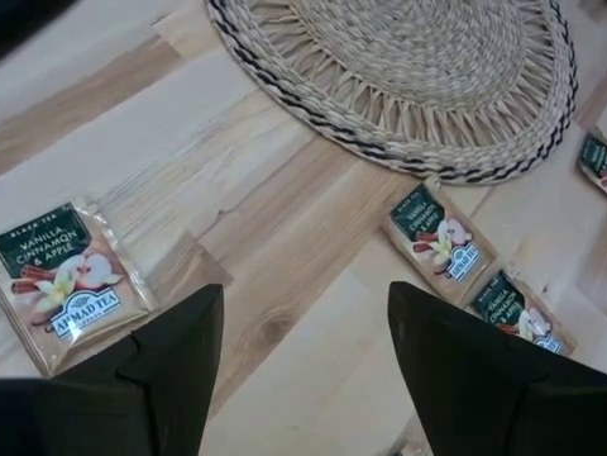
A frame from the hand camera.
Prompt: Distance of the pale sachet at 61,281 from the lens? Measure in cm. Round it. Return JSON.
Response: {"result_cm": 20}

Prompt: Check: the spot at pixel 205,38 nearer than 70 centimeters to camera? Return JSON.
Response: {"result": true}

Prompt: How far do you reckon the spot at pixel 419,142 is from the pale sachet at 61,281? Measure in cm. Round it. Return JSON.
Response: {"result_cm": 26}

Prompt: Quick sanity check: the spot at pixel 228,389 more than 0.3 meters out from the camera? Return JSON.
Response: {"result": false}

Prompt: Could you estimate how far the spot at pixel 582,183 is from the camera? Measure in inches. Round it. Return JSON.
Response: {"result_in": 15}

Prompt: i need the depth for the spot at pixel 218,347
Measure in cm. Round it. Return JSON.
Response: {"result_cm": 10}

